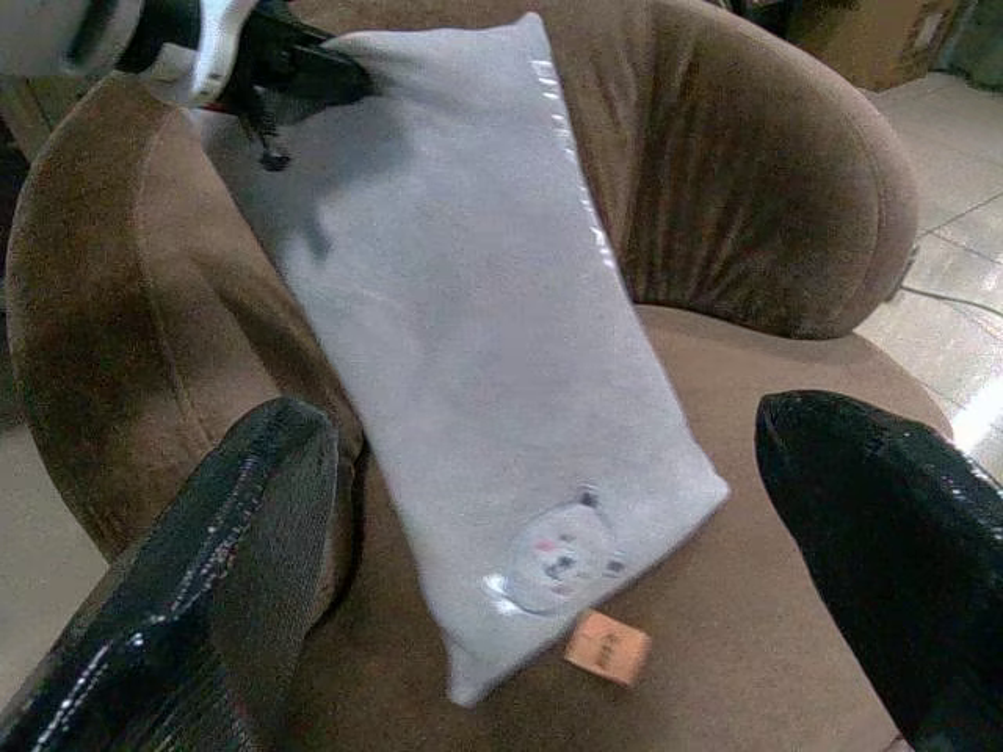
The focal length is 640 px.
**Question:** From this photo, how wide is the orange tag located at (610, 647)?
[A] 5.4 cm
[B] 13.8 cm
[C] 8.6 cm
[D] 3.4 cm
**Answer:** [A] 5.4 cm

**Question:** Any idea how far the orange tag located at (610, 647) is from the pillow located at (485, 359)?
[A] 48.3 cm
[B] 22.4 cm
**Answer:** [B] 22.4 cm

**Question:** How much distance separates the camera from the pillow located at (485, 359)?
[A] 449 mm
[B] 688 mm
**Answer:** [A] 449 mm

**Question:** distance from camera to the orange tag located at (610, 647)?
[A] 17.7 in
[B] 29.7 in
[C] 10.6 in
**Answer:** [A] 17.7 in

